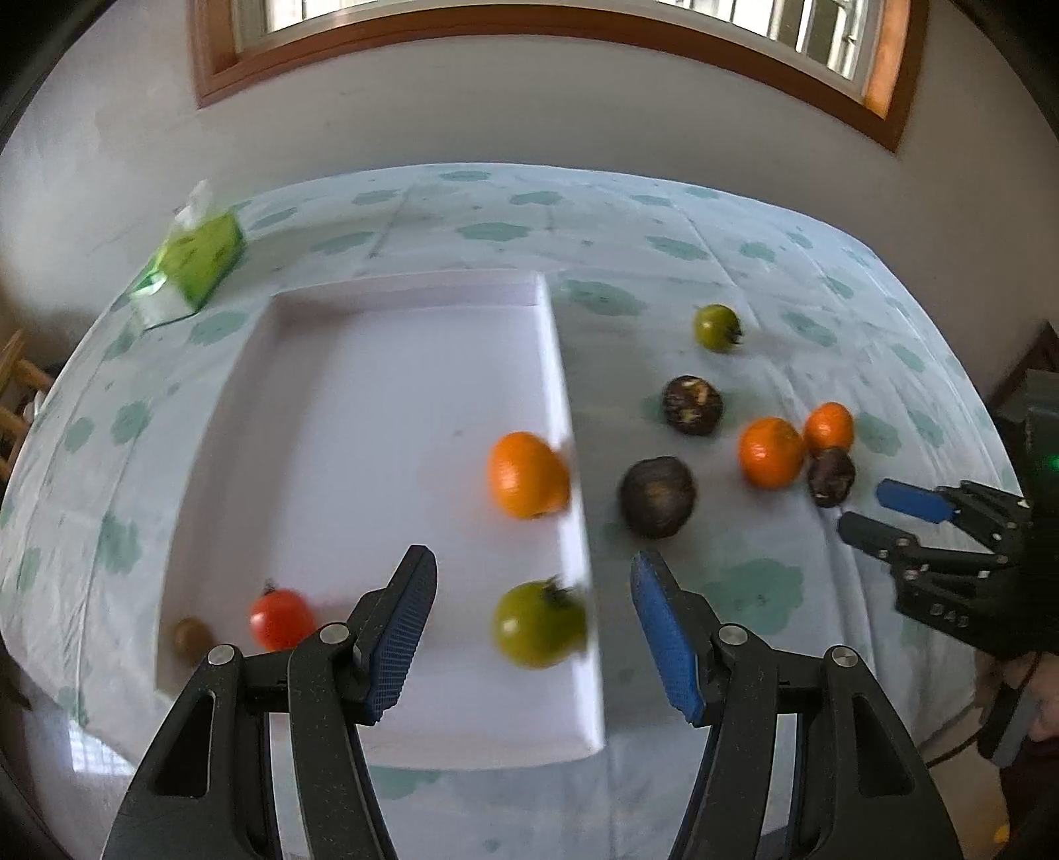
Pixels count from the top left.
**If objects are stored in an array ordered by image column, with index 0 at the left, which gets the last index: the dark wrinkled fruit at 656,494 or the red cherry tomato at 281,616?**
The dark wrinkled fruit

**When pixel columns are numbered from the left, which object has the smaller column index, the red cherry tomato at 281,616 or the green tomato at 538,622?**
The red cherry tomato

